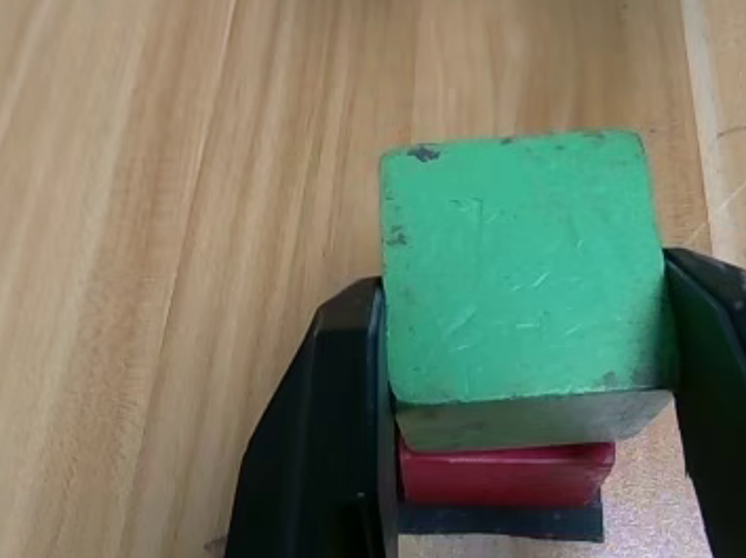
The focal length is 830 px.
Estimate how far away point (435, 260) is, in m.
0.122
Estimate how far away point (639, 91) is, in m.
0.242
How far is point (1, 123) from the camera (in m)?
0.237
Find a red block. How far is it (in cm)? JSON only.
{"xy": [534, 476], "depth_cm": 16.3}
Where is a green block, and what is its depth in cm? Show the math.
Pixel: (529, 325)
Endpoints: (387, 301), (663, 281)
Apparent span = √((663 − 387)² + (301 − 281)²) = 277 px
Real span ≈ 3.9 cm
Depth = focal length × real span / apparent span = 830 × 3.9 / 277 = 11.7 cm
